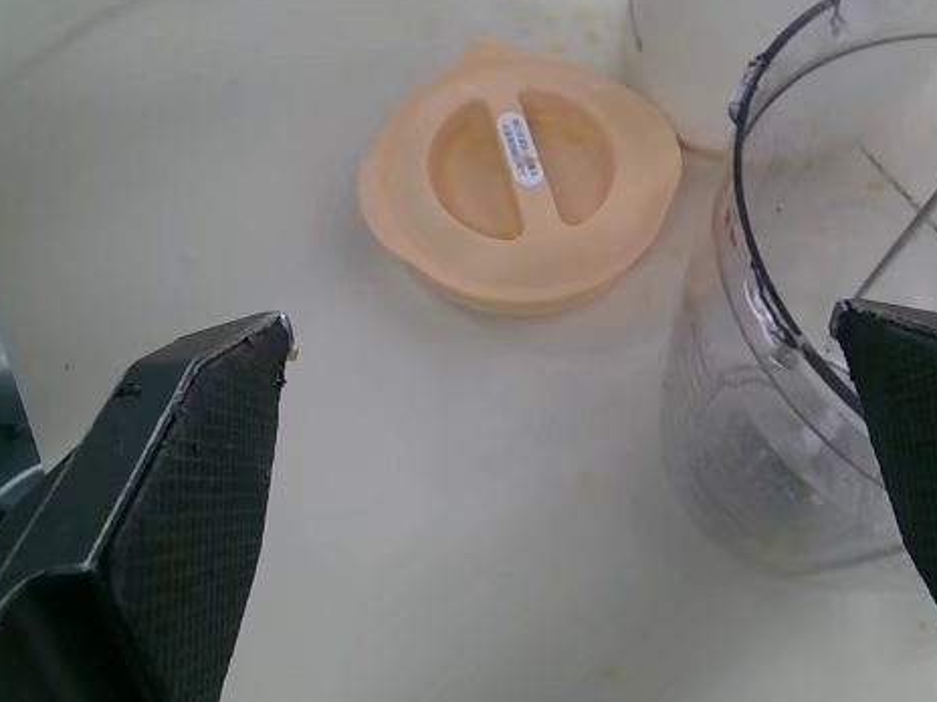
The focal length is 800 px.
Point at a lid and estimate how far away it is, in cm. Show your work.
Position in the image: (522, 180)
Endpoints: (416, 95), (630, 264)
Span in pixels = √((630 − 416)² + (264 − 95)²) = 273 px
Actual span ≈ 11.3 cm
Distance = focal length × actual span / span in pixels = 800 × 11.3 / 273 = 33.1 cm
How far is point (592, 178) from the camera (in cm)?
33.3
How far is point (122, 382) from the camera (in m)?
0.076
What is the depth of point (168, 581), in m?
0.065
